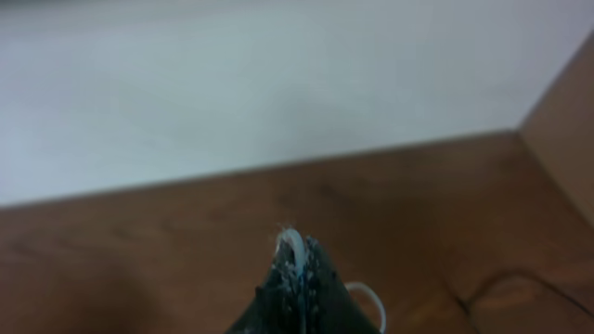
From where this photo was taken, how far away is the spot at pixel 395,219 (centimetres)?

59.8 centimetres

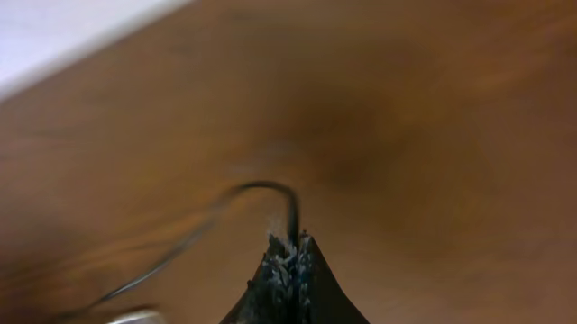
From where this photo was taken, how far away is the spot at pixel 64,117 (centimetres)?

39.9 centimetres

